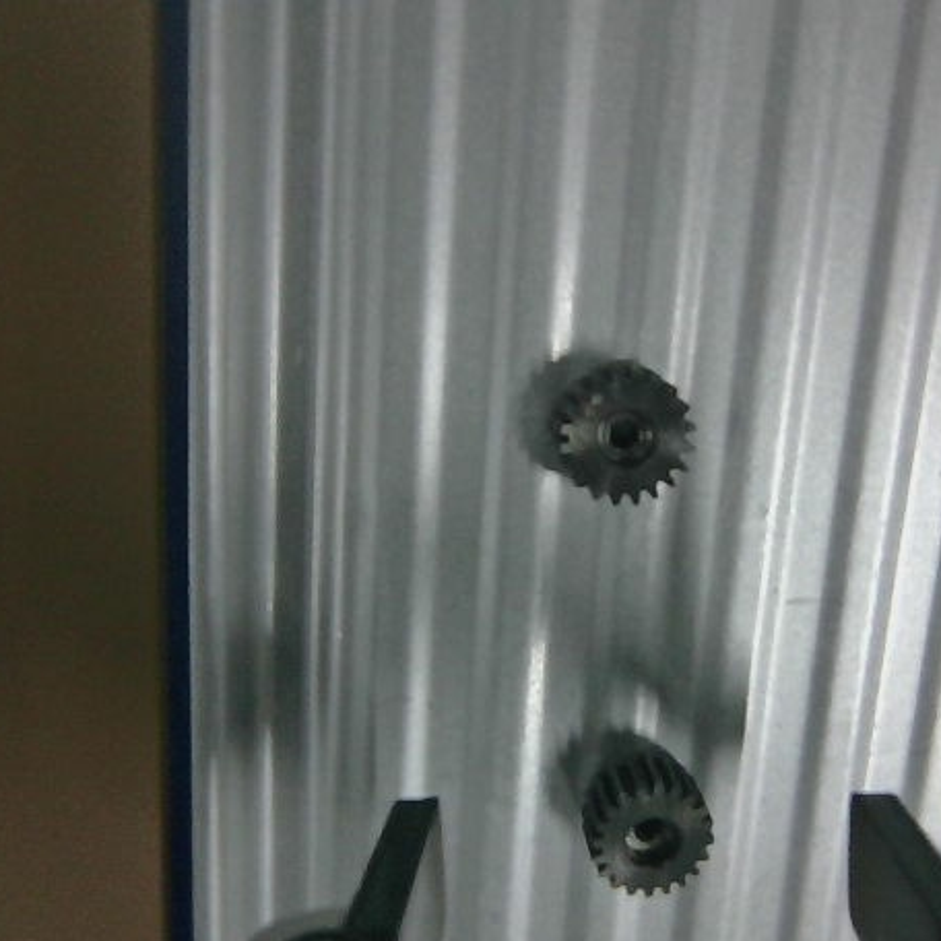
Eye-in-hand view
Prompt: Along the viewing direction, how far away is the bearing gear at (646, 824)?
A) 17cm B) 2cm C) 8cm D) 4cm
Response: A) 17cm

